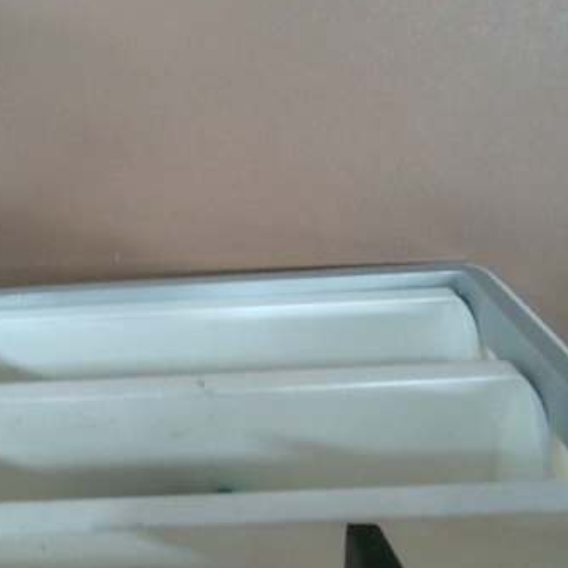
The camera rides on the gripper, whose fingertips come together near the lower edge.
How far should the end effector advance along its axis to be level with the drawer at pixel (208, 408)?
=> about 9 centimeters
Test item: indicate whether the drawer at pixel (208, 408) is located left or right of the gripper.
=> right
